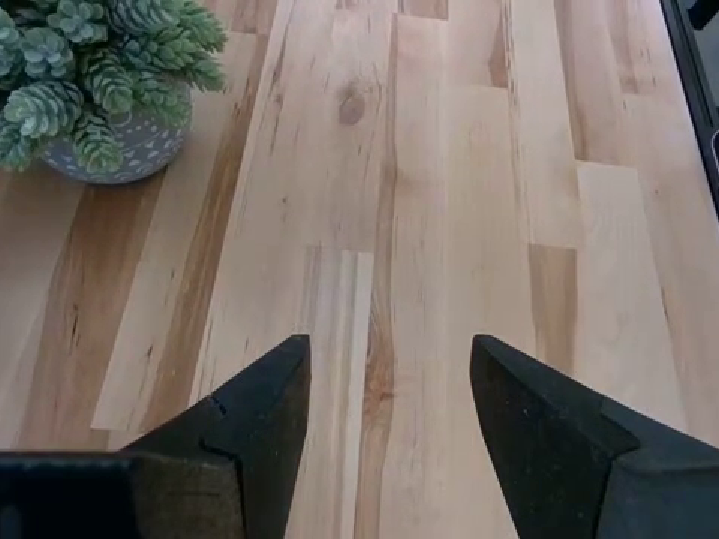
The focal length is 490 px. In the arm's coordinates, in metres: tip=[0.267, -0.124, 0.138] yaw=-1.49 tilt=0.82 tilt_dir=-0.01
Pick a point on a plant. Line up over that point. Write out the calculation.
Plant: pixel (12, 69)
Spot straight below the gripper: (347, 446)
Offset right in the image ~ -0.140 m
Offset up in the image ~ 0.124 m
Image right, in the arm's axes = (cos(yaw), sin(yaw)) = (cos(-1.49), sin(-1.49)) = (0.081, -0.997)
Image up, in the arm's axes = (-sin(yaw), cos(yaw)) = (0.997, 0.081)
Move = offset right * image right + offset up * image up = -0.140 * (0.081, -0.997) + 0.124 * (0.997, 0.081) = (0.112, 0.150) m
Target = tip + move = (0.267, -0.124) + (0.112, 0.150) = (0.379, 0.026) m
Length of the move = sqrt(0.112**2 + 0.150**2) = 0.187 m
Lined up before the move (within 0.02 m)? 0.187 >= 0.02, so no
